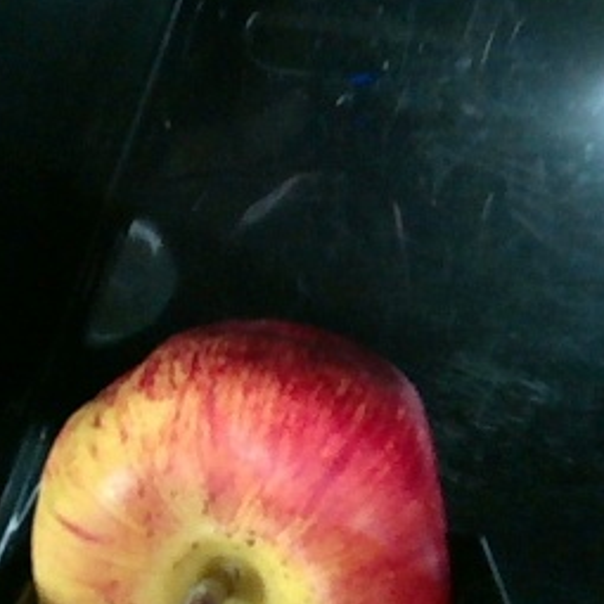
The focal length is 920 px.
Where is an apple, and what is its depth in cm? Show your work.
Position in the image: (238, 538)
Endpoints: (33, 578), (444, 541)
Apparent size = √((444 - 33)² + (578 - 541)²) = 413 px
True size ≈ 6.1 cm
Distance from the camera = focal length × true size / apparent size = 920 × 6.1 / 413 = 13.6 cm
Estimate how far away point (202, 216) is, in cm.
23.5
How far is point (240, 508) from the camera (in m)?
0.13
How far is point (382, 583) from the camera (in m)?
0.13
